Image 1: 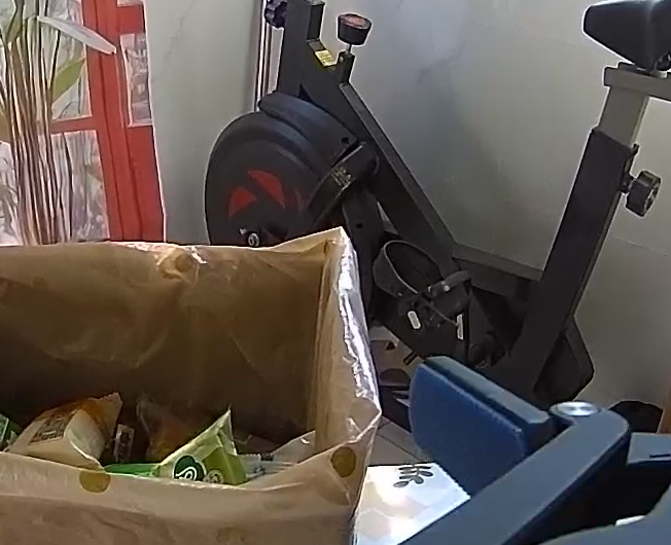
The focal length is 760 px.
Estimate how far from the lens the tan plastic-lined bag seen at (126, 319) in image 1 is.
440 mm
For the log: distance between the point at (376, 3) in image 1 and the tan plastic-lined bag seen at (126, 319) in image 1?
1177 mm
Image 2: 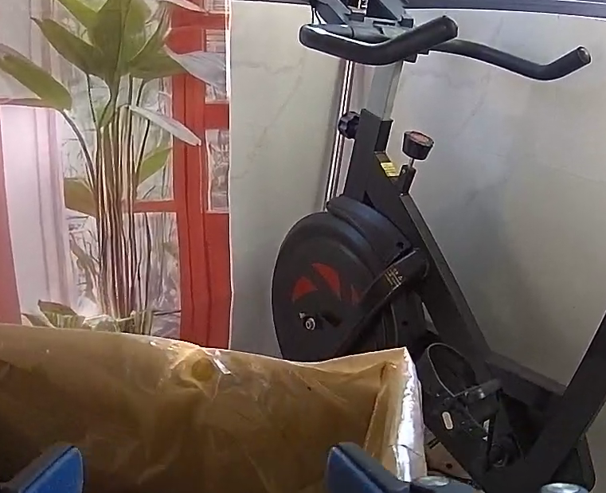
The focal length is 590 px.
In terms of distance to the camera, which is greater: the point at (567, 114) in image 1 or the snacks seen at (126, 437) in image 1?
the point at (567, 114) in image 1
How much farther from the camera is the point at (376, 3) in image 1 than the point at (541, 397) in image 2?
592 mm
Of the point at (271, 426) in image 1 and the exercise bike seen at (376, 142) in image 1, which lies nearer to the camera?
the point at (271, 426) in image 1
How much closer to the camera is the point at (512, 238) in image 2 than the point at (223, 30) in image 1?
380 mm
